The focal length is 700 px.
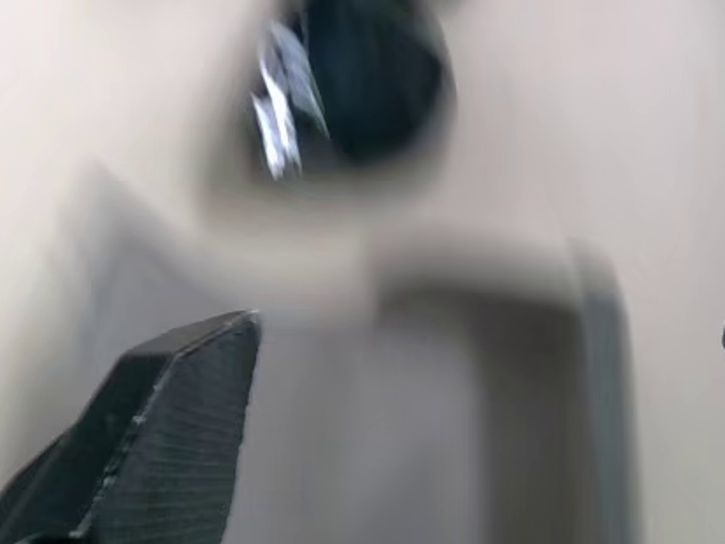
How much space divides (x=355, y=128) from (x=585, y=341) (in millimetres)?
83

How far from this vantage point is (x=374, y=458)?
0.471 feet

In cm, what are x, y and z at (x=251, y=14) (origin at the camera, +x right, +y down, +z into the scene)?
(-3.3, -7.7, 20.9)

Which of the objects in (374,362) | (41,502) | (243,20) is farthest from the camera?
(243,20)

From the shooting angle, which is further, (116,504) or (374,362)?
(374,362)

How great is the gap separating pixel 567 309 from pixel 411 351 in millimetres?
40

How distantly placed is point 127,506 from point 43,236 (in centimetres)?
12.1

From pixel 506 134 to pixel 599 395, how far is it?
0.262ft

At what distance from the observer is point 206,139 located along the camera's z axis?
186mm

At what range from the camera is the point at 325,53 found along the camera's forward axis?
0.199 m

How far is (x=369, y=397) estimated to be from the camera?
15.1 cm

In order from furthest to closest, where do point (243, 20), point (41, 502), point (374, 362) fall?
1. point (243, 20)
2. point (374, 362)
3. point (41, 502)

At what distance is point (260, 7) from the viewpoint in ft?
0.690

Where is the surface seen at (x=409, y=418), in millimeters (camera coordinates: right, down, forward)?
(10, 32, 149)

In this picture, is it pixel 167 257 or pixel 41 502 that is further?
pixel 167 257

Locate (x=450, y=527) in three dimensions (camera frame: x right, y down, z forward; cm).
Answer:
(1.8, 5.2, 13.8)

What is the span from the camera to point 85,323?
6.18 inches

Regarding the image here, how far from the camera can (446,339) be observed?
0.523 ft

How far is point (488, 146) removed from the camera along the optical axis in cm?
19.0

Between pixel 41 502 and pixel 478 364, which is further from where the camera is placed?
pixel 478 364

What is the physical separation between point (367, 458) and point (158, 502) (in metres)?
0.079

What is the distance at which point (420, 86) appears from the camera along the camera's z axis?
19.4 centimetres
